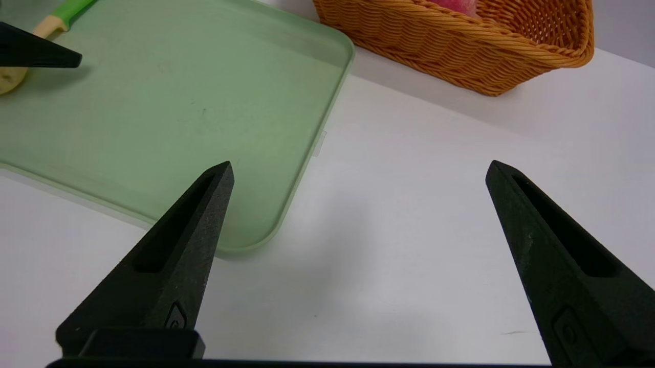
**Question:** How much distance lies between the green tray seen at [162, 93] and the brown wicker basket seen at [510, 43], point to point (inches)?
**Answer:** 12.3 in.

